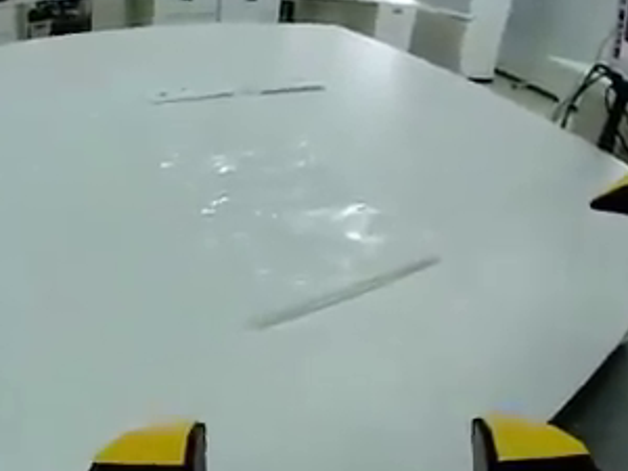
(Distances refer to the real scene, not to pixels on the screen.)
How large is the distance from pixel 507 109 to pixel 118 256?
778 mm

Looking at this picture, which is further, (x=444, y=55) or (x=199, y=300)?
(x=444, y=55)

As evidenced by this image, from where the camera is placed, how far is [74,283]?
0.280 metres

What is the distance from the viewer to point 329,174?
46.2 cm

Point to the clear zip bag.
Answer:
(292,218)

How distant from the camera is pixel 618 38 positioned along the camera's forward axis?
2.187ft

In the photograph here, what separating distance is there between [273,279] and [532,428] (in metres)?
0.240

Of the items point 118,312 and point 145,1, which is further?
point 145,1

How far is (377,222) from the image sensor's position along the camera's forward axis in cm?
39.7

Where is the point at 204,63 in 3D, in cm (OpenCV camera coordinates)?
(-20.5, -31.4, 75.8)

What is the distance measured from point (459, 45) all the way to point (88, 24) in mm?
3765

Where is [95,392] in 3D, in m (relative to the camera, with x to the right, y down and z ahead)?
(-0.123, 0.088, 0.216)

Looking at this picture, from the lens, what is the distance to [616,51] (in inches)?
26.77

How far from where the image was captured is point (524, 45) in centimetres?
421.8

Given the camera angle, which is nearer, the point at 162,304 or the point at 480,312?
the point at 162,304

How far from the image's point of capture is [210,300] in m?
0.292

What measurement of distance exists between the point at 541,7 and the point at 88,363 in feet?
16.879

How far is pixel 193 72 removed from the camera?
70.5cm
